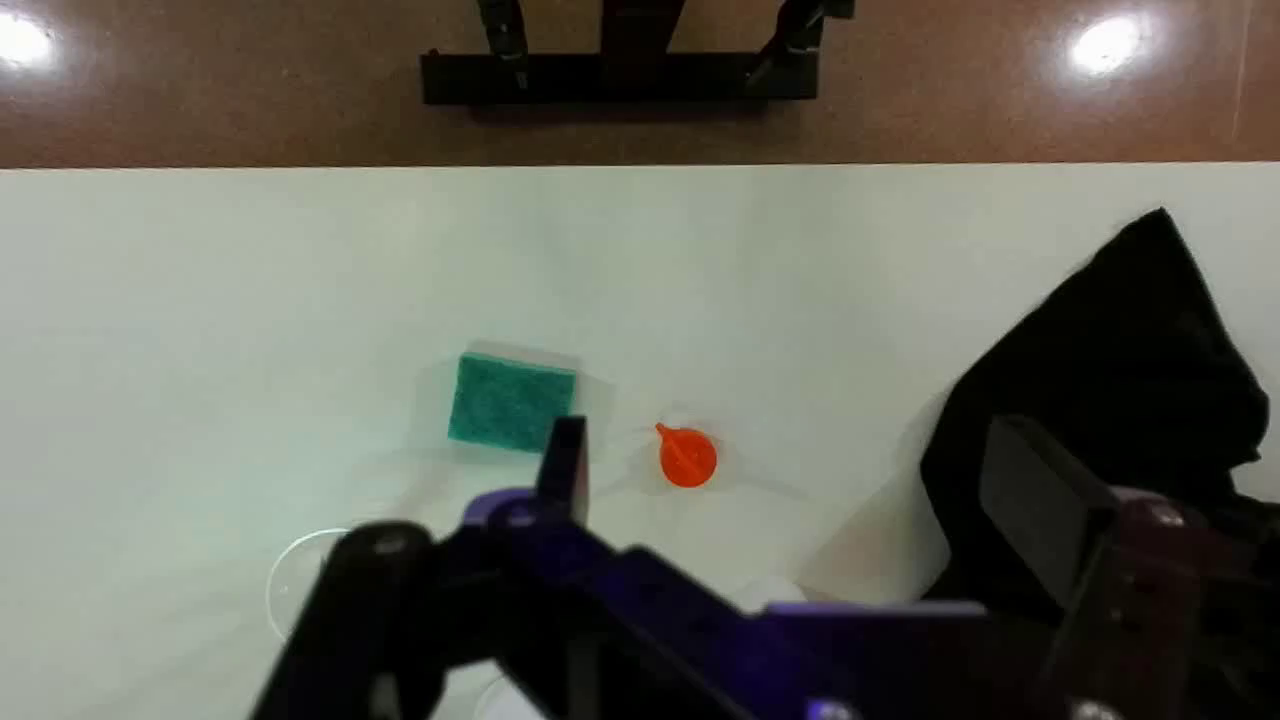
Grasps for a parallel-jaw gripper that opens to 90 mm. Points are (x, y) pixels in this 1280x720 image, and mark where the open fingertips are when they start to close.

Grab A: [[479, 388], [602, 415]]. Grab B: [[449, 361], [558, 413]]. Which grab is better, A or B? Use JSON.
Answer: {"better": "B", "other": "finger_hits_object"}

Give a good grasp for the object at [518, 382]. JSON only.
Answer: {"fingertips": [[504, 456], [522, 348]]}

